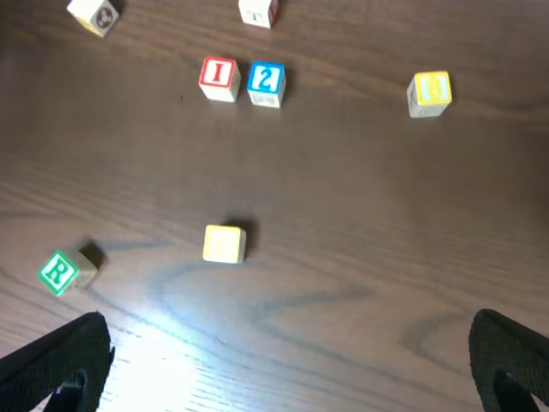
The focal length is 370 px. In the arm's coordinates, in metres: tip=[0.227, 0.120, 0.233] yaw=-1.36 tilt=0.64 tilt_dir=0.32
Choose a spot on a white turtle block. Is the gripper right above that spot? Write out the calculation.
White turtle block: pixel (95, 17)
Going straight down, the gripper lands at: (307, 300)
Gap right in the image ≈ -0.214 m
Gap up in the image ≈ 0.279 m
Image right, in the arm's axes = (cos(yaw), sin(yaw)) = (cos(-1.36), sin(-1.36)) = (0.209, -0.978)
Image up, in the arm's axes = (-sin(yaw), cos(yaw)) = (0.978, 0.209)
Move = gap right × image right + gap up × image up = -0.214 × (0.209, -0.978) + 0.279 × (0.978, 0.209) = (0.228, 0.268) m
Target = tip + move = (0.227, 0.120) + (0.228, 0.268) = (0.455, 0.388) m
Length of the move = √(0.228² + 0.268²) = 0.352 m
Lined up (within 0.02 m)? 0.352 ≥ 0.02, so no
